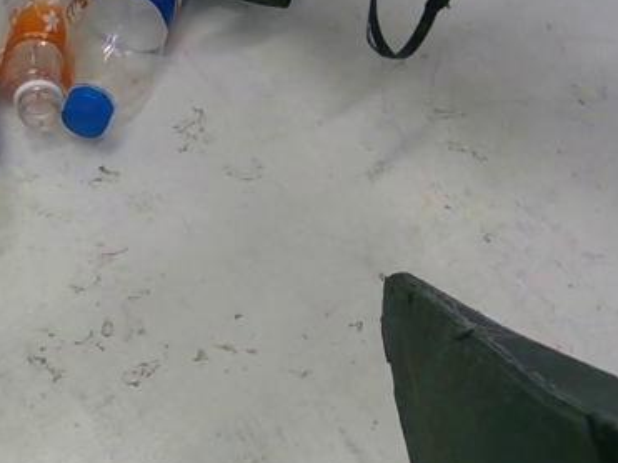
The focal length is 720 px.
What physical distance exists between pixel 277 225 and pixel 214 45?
0.155m

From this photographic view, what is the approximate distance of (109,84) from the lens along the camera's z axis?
18.99 inches

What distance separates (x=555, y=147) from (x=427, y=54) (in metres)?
0.113

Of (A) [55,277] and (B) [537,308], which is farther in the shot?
(B) [537,308]

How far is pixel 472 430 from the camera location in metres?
0.105

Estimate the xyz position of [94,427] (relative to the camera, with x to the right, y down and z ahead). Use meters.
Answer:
(-0.116, 0.106, 0.378)

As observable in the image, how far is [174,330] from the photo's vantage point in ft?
1.356

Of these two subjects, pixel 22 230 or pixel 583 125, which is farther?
pixel 583 125

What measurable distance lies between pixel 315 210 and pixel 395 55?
151mm

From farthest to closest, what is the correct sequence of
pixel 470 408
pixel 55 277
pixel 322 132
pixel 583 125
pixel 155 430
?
pixel 583 125 > pixel 322 132 > pixel 55 277 > pixel 155 430 > pixel 470 408

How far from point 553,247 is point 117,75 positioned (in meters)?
0.311

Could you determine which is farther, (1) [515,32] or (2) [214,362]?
(1) [515,32]

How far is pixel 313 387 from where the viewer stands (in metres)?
0.414

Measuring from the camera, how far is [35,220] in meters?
0.428

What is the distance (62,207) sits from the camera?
43.7cm

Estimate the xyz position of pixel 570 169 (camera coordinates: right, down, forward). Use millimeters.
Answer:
(175, -43, 526)

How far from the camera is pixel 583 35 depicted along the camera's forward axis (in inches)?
23.42

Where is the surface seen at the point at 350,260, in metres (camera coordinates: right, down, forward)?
(0.024, 0.018, 0.458)

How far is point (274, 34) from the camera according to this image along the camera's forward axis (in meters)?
0.539

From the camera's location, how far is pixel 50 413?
1.235ft

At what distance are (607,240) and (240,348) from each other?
25.3 centimetres

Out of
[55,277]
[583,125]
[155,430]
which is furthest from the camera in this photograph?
[583,125]

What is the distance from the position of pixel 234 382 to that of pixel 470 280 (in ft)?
0.533
